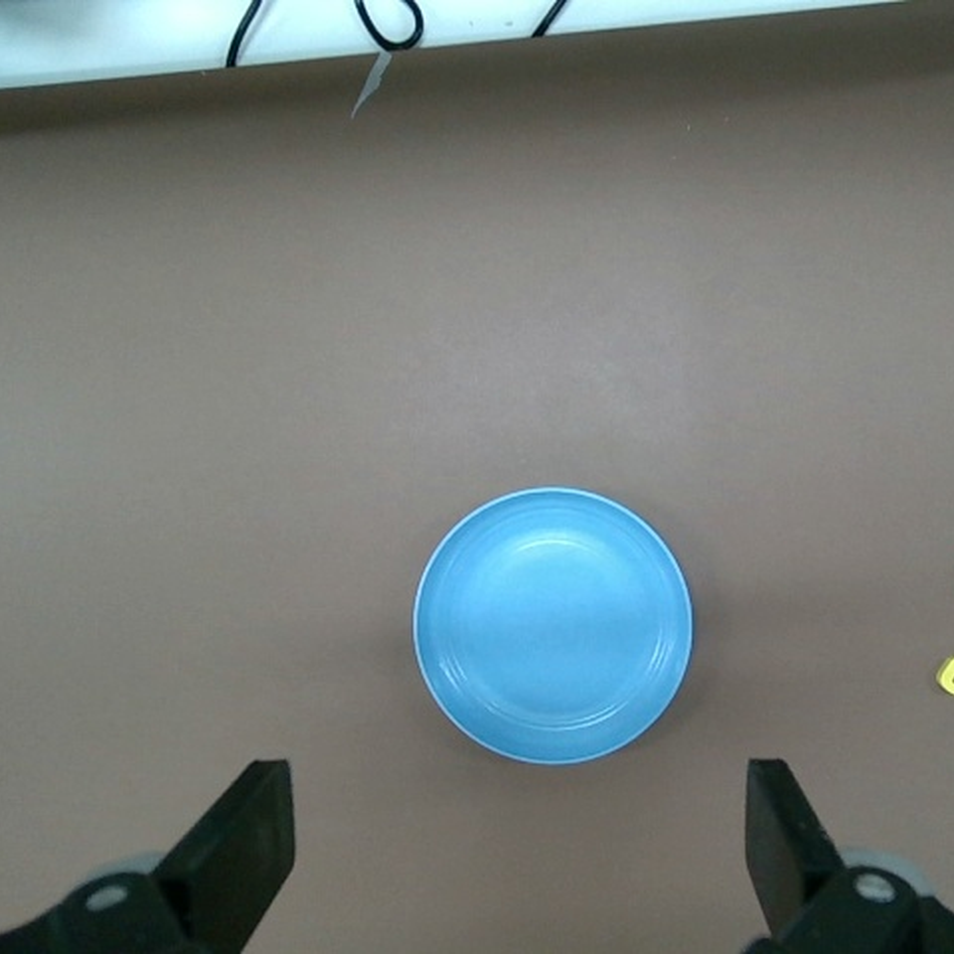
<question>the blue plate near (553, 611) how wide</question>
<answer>The blue plate near (553, 611) has a width of 0.197 metres.</answer>
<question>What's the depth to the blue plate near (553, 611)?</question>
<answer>Seen from the camera, the blue plate near (553, 611) lies at a depth of 0.565 metres.</answer>
